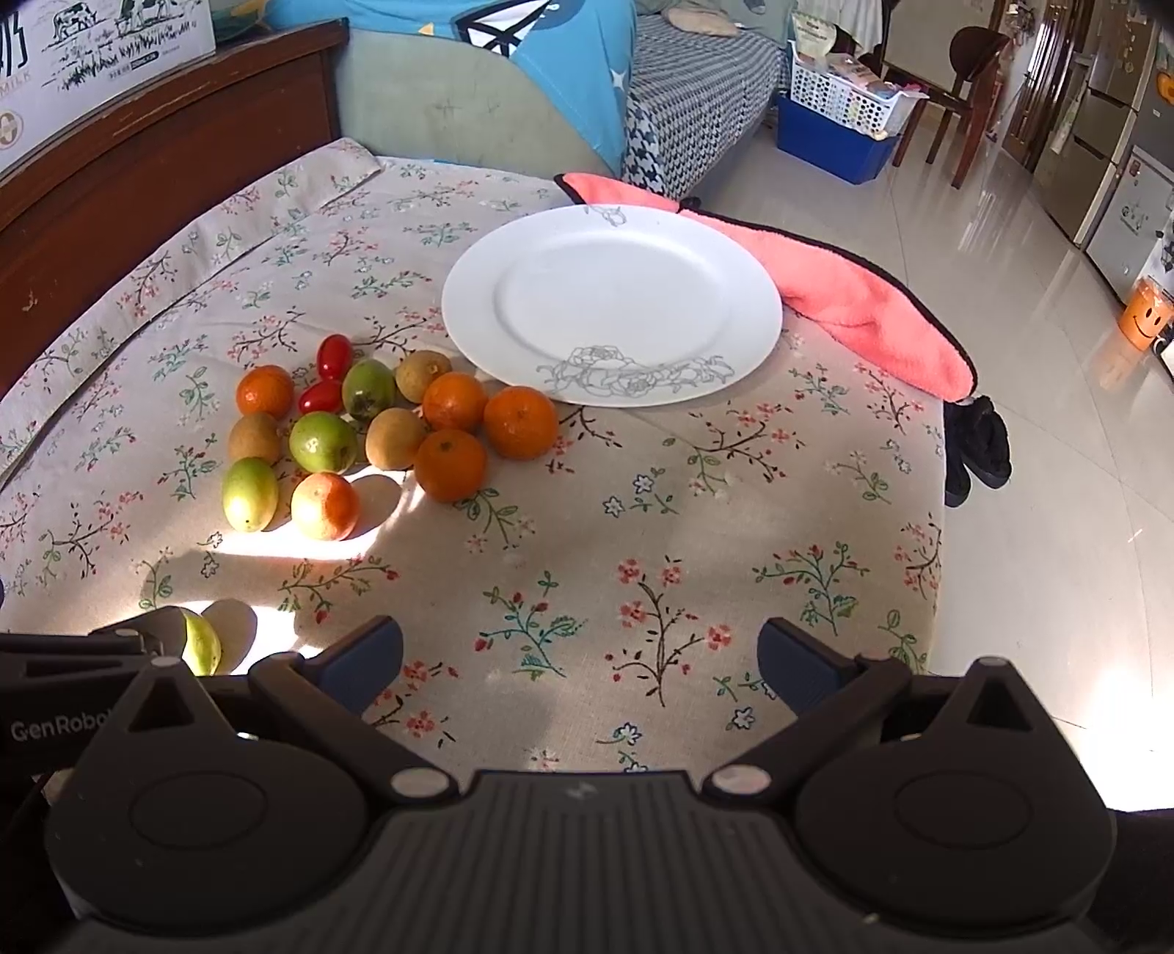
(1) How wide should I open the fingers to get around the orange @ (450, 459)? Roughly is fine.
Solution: It's about 1 inch across.
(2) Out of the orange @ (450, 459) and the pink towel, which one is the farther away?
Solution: The pink towel.
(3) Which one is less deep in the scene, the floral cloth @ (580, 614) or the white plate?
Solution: The floral cloth, it seems.
